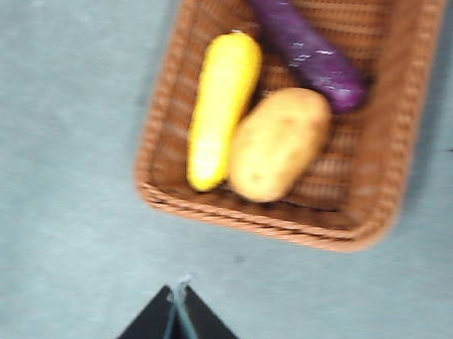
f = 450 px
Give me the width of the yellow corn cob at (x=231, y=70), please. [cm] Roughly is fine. about 4 centimeters
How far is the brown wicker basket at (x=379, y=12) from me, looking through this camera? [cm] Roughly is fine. about 38 centimeters
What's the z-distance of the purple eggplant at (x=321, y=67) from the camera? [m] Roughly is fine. about 0.34 meters
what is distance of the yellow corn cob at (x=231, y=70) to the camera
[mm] about 359 millimeters
